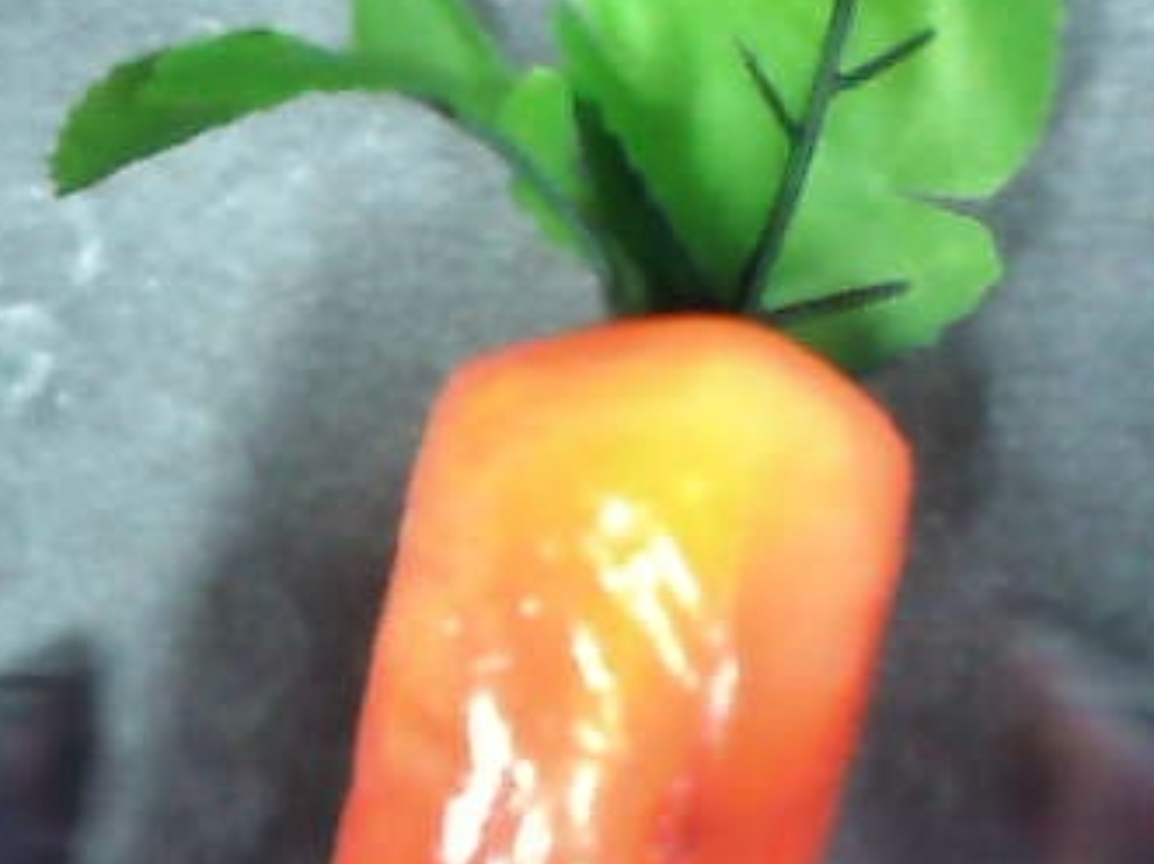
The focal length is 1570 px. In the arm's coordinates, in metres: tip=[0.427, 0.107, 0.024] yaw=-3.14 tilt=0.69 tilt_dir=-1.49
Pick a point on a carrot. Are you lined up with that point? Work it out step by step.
Carrot: at (604, 688)
Where the gripper would land, going straight down: (559, 667)
Error right in the picture ≈ 0.004 m
Error up in the picture ≈ -0.005 m
Picture right, in the arm's axes = (cos(yaw), sin(yaw)) = (cos(-3.14), sin(-3.14)) = (-1.000, -0.002)
Picture up, in the arm's axes = (-sin(yaw), cos(yaw)) = (0.002, -1.000)
Move = error right · picture right + error up · picture up = 0.004 · (-1.000, -0.002) + (-0.005) · (0.002, -1.000) = (-0.004, 0.005) m
Goal = tip + move = (0.427, 0.107) + (-0.004, 0.005) = (0.423, 0.112) m
Distance to move = √((-0.004)² + 0.005²) = 0.006 m
Lined up (within 0.02 m)? 0.006 < 0.02, so yes
